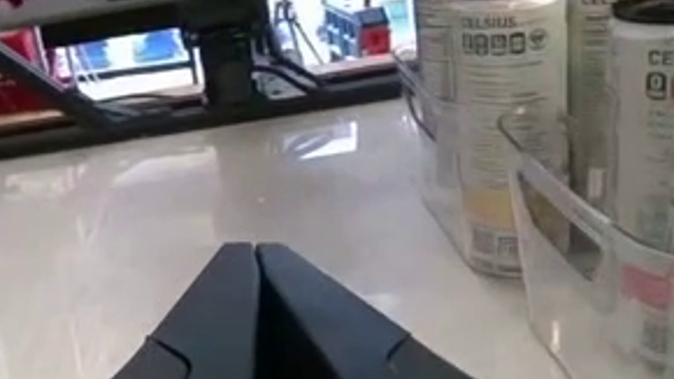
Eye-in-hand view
The photo places the spot at pixel [635, 49] at a depth of 12.3 in.
In this image, the depth of the spot at pixel [356, 177] is roughly 23.4 in.
The z-distance from the camera to the spot at pixel [359, 261] is 18.7 in.
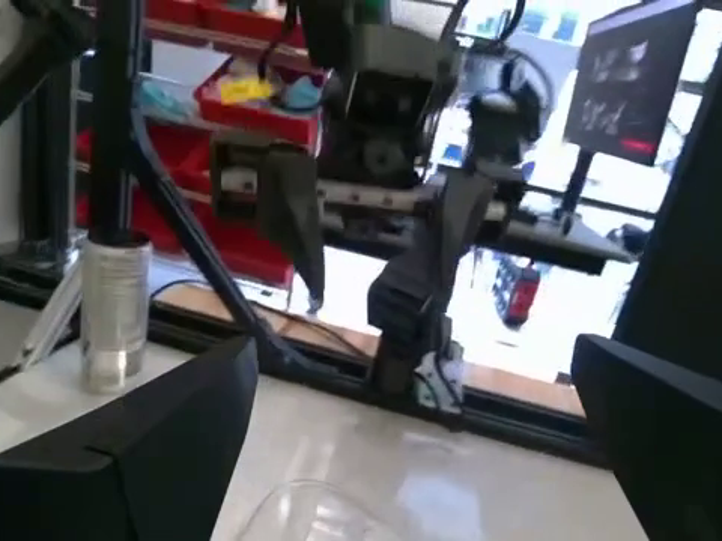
The photo places the spot at pixel [334, 417] at a depth of 21.0 in.
In this image, the depth of the spot at pixel [527, 232] is roughly 47.6 in.
The z-distance from the camera to the spot at pixel [468, 438] is 21.5 in.
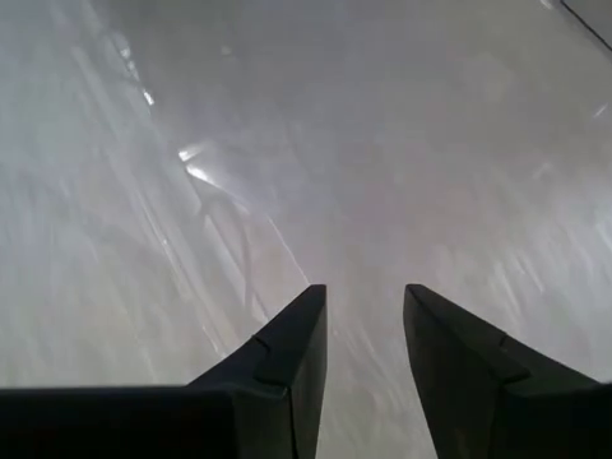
The photo places the spot at pixel [14, 69] at a depth of 8.1 in.
In this image, the depth of the spot at pixel [555, 191] is roughly 6.7 in.
The z-distance from the camera to the spot at pixel [584, 323] is 6.0 in.
